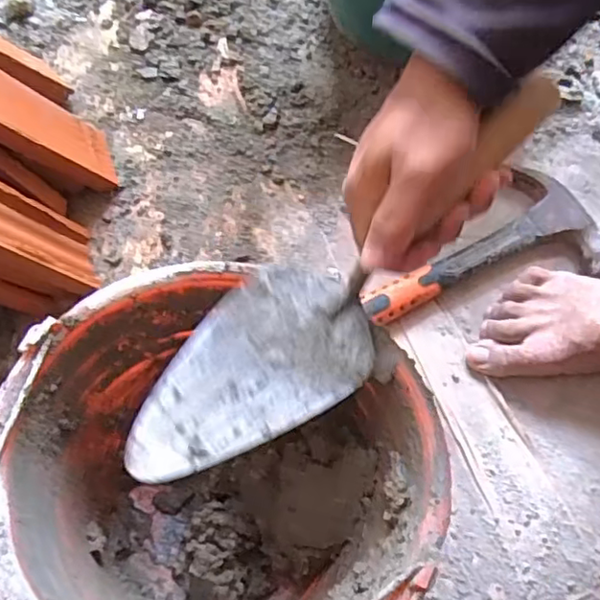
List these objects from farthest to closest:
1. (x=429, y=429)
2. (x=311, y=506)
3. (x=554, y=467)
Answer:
(x=554, y=467)
(x=311, y=506)
(x=429, y=429)

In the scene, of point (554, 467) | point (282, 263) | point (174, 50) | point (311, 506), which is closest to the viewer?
point (311, 506)

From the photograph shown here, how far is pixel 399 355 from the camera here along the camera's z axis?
37.2 centimetres

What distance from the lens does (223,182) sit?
1.903 feet

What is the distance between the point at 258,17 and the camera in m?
0.64

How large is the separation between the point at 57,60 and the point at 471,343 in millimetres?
490

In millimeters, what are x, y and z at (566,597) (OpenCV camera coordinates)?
(195, 217, 459)

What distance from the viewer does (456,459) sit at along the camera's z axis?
1.621ft

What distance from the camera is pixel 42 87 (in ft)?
1.86

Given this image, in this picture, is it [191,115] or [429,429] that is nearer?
[429,429]

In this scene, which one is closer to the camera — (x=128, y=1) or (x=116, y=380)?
(x=116, y=380)

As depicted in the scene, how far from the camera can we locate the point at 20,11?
2.109ft

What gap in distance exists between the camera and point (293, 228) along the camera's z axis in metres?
0.56

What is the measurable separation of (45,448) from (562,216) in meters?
0.44

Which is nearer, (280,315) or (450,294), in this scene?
(280,315)

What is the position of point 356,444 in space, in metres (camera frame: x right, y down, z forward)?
(0.036, 0.093, 0.405)

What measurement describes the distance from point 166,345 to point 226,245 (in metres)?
0.16

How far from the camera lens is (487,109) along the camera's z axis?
338 millimetres

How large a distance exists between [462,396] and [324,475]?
158mm

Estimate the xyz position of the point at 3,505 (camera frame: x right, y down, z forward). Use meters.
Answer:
(-0.148, 0.102, 0.313)

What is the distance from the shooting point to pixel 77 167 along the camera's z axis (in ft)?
1.74

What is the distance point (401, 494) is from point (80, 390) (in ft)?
0.67

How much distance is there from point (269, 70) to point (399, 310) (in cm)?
27.8
